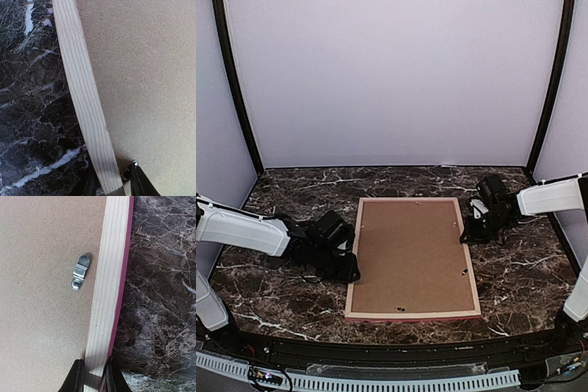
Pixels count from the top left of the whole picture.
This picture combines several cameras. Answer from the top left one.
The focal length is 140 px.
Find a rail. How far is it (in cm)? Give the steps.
Pixel: (81, 90)
Edges: (72, 101), (98, 94)
Size in the image = sqrt((98 - 72)^2 + (101 - 94)^2) = 27 px
Real size ≈ 1.4 cm
Distance from the camera = focal length * real size / size in the image = 140 * 1.4 / 27 = 7.3 cm
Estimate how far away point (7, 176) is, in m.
0.078
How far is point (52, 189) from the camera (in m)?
0.089
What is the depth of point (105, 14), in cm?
8.2
